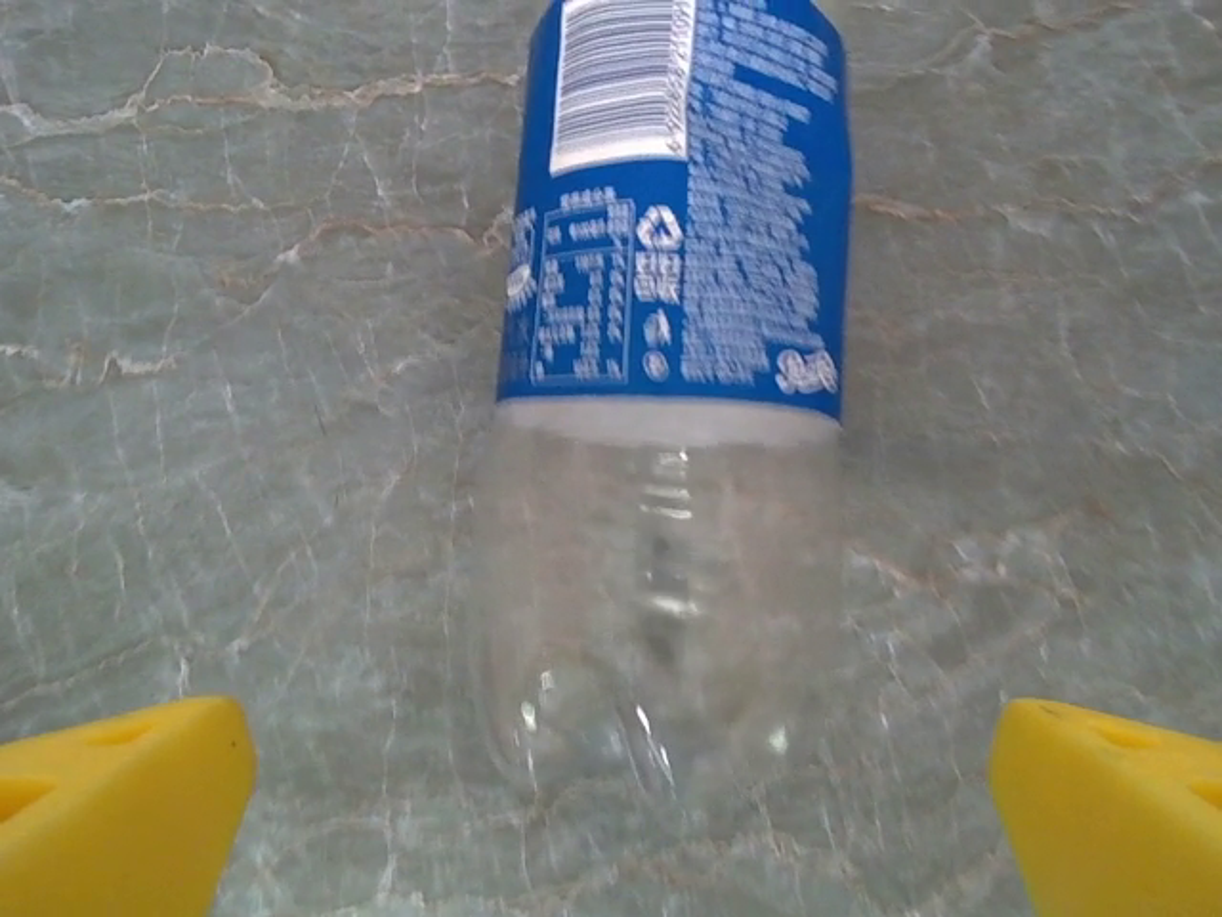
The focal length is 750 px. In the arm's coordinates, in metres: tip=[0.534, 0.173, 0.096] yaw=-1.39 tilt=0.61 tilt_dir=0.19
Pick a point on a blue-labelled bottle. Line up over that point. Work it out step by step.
Blue-labelled bottle: pixel (655, 629)
Spot straight below the gripper: (623, 661)
Gap right in the image ≈ 0.007 m
Gap up in the image ≈ 0.007 m
Image right, in the arm's axes = (cos(yaw), sin(yaw)) = (cos(-1.39), sin(-1.39)) = (0.180, -0.984)
Image up, in the arm's axes = (-sin(yaw), cos(yaw)) = (0.984, 0.180)
Move = gap right · image right + gap up · image up = 0.007 · (0.180, -0.984) + 0.007 · (0.984, 0.180) = (0.008, -0.006) m
Goal = tip + move = (0.534, 0.173) + (0.008, -0.006) = (0.542, 0.167) m
Distance to move = √(0.008² + (-0.006)²) = 0.010 m
Already lined up (within 0.02 m)? 0.010 < 0.02, so yes
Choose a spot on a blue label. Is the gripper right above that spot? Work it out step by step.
Blue label: pixel (680, 253)
Spot straight below the gripper: (623, 661)
Gap right in the image ≈ 0.009 m
Gap up in the image ≈ 0.072 m
Image right, in the arm's axes = (cos(yaw), sin(yaw)) = (cos(-1.39), sin(-1.39)) = (0.180, -0.984)
Image up, in the arm's axes = (-sin(yaw), cos(yaw)) = (0.984, 0.180)
Move = gap right · image right + gap up · image up = 0.009 · (0.180, -0.984) + 0.072 · (0.984, 0.180) = (0.072, 0.004) m
Goal = tip + move = (0.534, 0.173) + (0.072, 0.004) = (0.606, 0.177) m
Distance to move = √(0.072² + 0.004²) = 0.072 m
Lined up (within 0.02 m)? 0.072 ≥ 0.02, so no
